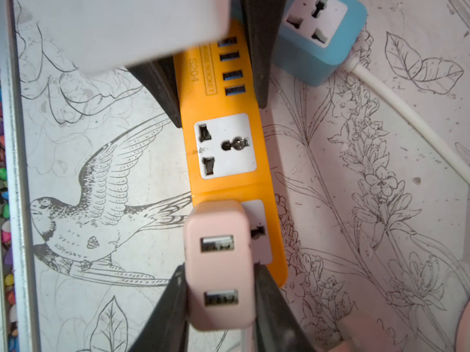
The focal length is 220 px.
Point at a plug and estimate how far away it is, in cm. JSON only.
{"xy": [217, 226], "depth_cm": 8.6}
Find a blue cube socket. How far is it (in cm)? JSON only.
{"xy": [324, 17], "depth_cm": 14.6}
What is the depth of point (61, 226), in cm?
15.9
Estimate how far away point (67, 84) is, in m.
0.172
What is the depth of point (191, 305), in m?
0.081
